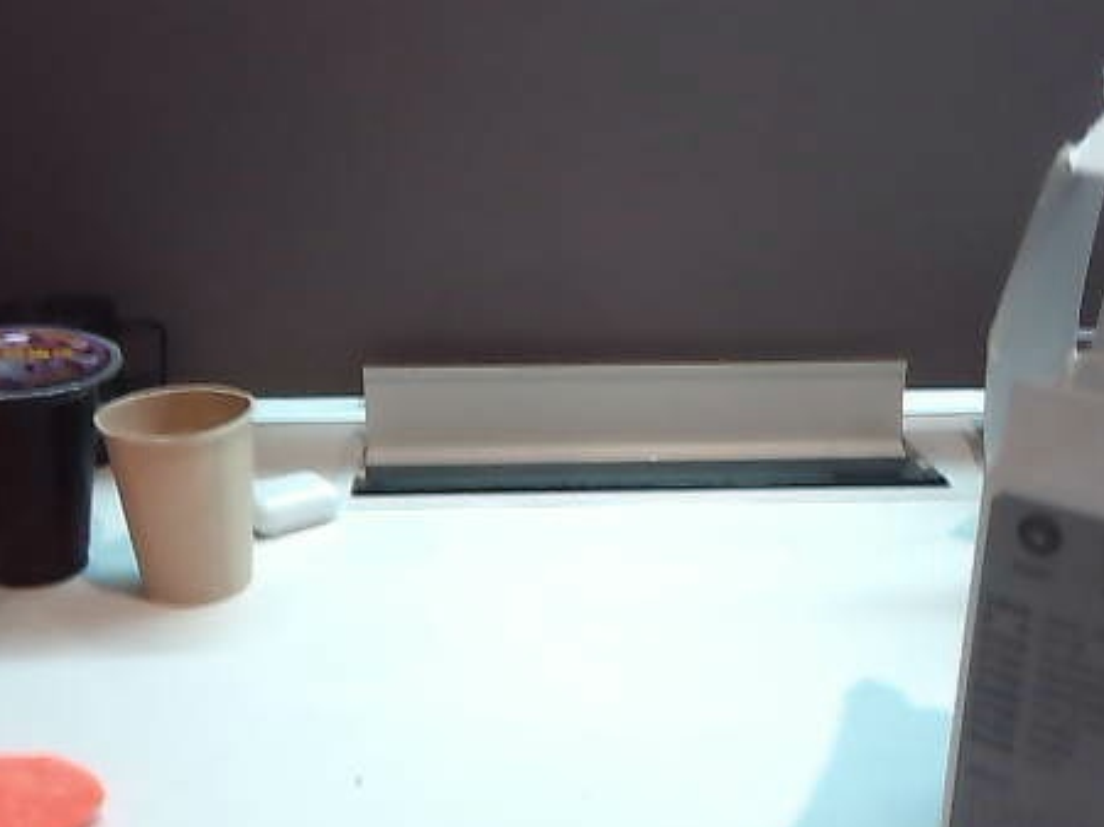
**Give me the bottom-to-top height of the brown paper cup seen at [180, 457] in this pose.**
9.2 cm

